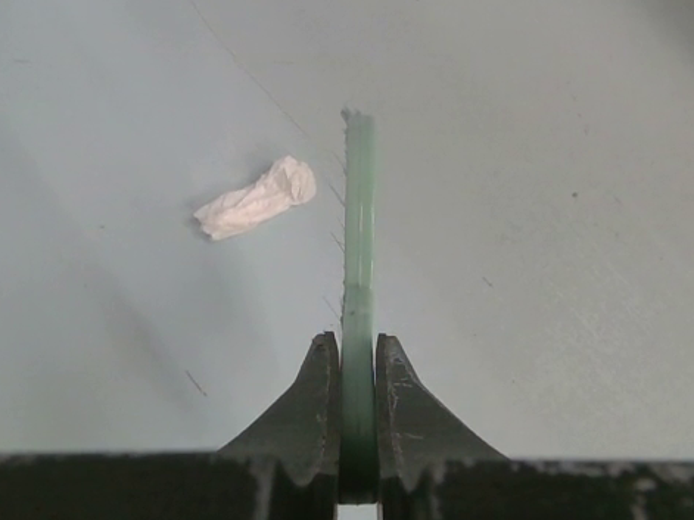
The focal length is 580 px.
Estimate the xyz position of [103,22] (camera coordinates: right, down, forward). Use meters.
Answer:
(-0.207, -0.201, 0.499)

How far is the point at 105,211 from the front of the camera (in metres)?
0.47

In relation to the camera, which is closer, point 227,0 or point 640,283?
point 640,283

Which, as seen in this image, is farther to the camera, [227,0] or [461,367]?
[227,0]

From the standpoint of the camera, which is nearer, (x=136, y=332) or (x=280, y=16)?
(x=136, y=332)

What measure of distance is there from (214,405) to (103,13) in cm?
34.3

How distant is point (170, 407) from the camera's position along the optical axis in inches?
17.34

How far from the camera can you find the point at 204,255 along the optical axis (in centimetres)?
46.2

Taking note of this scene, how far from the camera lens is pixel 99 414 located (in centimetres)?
44.0

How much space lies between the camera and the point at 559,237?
46.1 cm

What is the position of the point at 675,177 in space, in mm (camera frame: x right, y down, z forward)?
(272, -68, 469)

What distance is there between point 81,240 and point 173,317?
0.317 ft

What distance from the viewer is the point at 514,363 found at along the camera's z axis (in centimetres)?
44.3

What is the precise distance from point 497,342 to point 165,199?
0.29 metres

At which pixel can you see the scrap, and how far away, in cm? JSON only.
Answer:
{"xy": [257, 199], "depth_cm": 47.0}

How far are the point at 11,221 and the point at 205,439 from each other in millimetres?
233

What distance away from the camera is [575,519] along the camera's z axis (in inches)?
1.60

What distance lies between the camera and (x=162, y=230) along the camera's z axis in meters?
0.47
